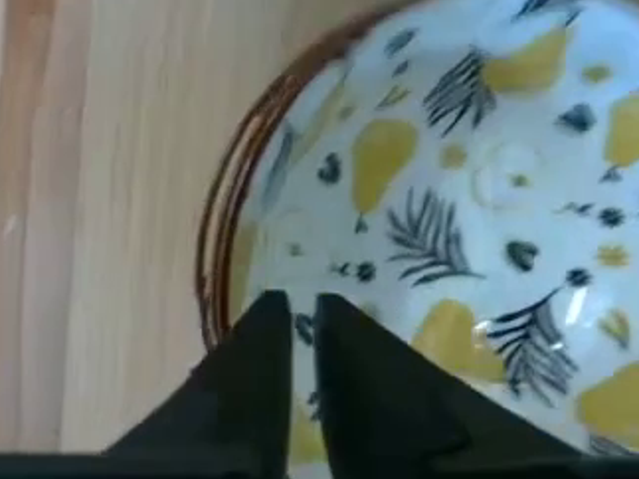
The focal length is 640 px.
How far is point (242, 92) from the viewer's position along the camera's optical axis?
0.228 meters

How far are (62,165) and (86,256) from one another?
0.034 metres

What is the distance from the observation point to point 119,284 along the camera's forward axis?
0.230 m

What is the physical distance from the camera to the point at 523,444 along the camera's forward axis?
6.3cm

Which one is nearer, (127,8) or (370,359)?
(370,359)

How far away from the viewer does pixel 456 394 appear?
7.3cm

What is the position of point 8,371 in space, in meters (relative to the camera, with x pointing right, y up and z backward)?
(-0.113, -0.048, -0.224)

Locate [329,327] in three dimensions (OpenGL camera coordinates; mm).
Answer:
(1, -13, -95)

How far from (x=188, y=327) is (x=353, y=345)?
169 mm

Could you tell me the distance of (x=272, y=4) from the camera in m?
0.224

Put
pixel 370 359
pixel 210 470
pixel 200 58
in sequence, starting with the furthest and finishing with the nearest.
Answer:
pixel 200 58
pixel 370 359
pixel 210 470

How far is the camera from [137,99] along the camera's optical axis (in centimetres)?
21.6

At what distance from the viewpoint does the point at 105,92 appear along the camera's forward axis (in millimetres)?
211

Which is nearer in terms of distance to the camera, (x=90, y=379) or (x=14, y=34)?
(x=14, y=34)

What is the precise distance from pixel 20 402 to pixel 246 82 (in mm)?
144

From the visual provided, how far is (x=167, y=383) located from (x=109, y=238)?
0.205ft

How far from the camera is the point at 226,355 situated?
3.14 inches
